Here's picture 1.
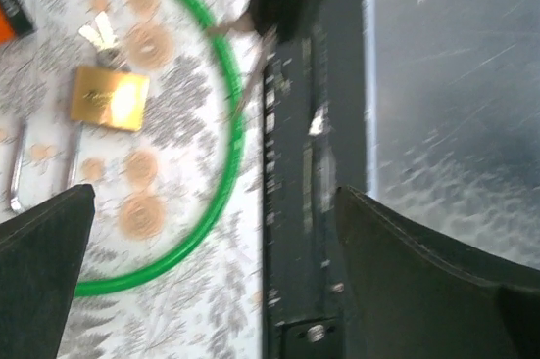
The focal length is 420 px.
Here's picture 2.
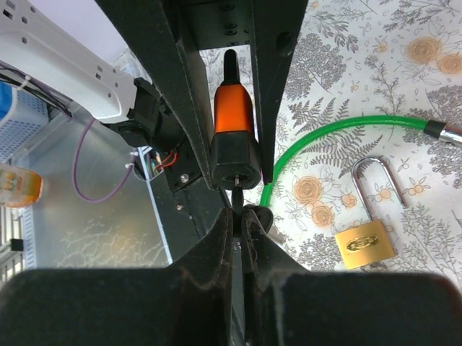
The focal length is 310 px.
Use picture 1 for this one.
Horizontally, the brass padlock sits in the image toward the left.
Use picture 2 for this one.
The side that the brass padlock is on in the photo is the right.
